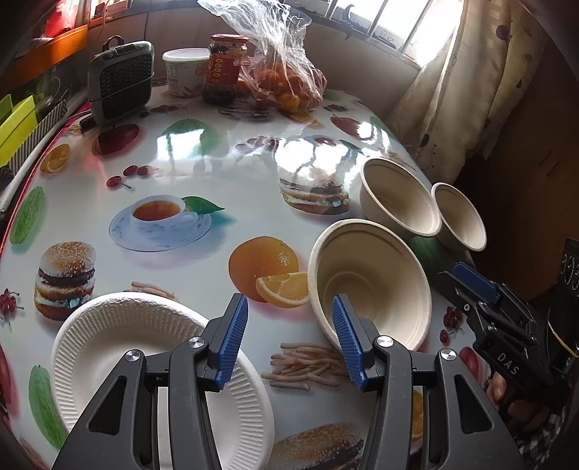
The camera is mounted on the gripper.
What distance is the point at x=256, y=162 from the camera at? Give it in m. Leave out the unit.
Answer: 0.271
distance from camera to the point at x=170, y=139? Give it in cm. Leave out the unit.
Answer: 25.4
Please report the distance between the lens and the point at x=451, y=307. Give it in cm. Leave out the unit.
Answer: 23.8
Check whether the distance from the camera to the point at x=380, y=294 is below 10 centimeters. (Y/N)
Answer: N
